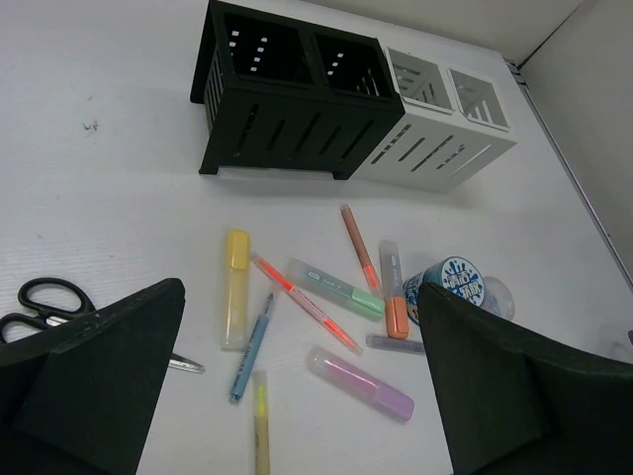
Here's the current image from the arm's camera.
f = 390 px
Question: what is distance of pixel (22, 441) to the camera
Give it in cm.
Answer: 6.9

Question: How far apart are pixel (343, 35) and pixel (182, 87) in real space, point to point in cm?
Answer: 19.5

Question: Say the depth of pixel (182, 87). Give it in cm.
Answer: 45.1

Question: Depth reading at pixel (438, 192) in cm?
Answer: 55.7

